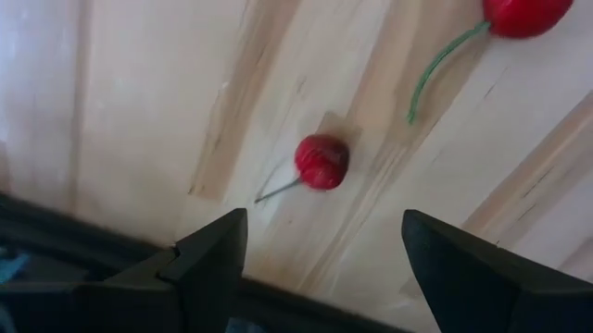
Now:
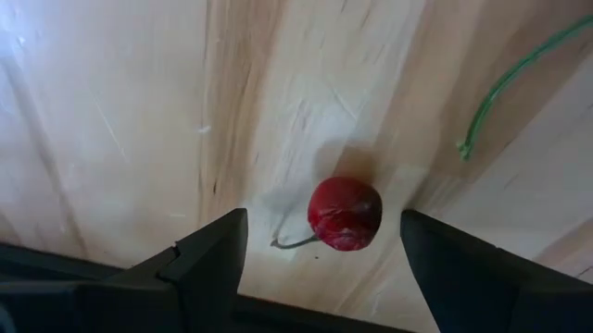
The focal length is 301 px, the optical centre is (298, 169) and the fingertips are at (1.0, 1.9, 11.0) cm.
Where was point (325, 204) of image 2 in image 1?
[308, 149]
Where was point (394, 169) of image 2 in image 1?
[360, 134]
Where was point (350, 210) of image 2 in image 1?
[326, 157]
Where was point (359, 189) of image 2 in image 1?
[334, 143]
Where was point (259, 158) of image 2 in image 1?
[261, 115]
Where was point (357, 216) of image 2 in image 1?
[331, 160]
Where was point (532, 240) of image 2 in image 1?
[460, 208]
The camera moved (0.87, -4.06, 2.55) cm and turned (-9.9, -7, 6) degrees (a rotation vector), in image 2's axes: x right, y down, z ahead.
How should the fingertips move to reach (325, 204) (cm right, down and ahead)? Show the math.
Match in image 1: (308, 149)
Lens distortion: small
With the camera's turn undone = (308, 149) rotated by (9.9, 7, -6) degrees = (341, 92)
Disparity in y = 92 - 204 = -112 px
Pixels from centre = 92 - 169 = -77 px
Depth = (focal length * move down - pixels from centre * move ahead) / disparity = (301 * (-4.06) - (-77) * 2.55) / (-112) = (-1222.06 - (-196.35)) / (-112) = -1025.71 / (-112) = 9.2 cm
Right of the camera = (x - centre x) * depth / focal length = (325 - 298) * 9.2 / 301 = 0.8 cm
Down from the camera = (y - centre y) * depth / focal length = (204 - 169) * 9.2 / 301 = 1.1 cm
Offset = (right, down, depth) - fingertips = (0.8, 1.1, 9.2) - (1.0, 1.9, 11.0) = (-0.2, -0.8, -1.8) cm
If I closed now, would that point be between the fingertips? maybe
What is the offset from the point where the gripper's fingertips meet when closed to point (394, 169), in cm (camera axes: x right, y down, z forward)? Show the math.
Match in image 1: (360, 134)
Lens distortion: small
With the camera's turn undone = (360, 134) rotated by (9.9, 7, -6) degrees = (396, 69)
Disparity in y = 69 - 169 = -100 px
Pixels from centre = 69 - 169 = -100 px
Depth = (focal length * move down - pixels from centre * move ahead) / disparity = (301 * (-4.06) - (-100) * 2.55) / (-100) = (-1222.06 - (-255)) / (-100) = -967.06 / (-100) = 9.7 cm
Right of the camera = (x - centre x) * depth / focal length = (394 - 298) * 9.7 / 301 = 3.1 cm
Down from the camera = (y - centre y) * depth / focal length = (169 - 169) * 9.7 / 301 = 0.0 cm
Offset = (right, down, depth) - fingertips = (3.1, 0.0, 9.7) - (1.0, 1.9, 11.0) = (2.1, -1.9, -1.3) cm
If I closed now, would that point be between the fingertips? no
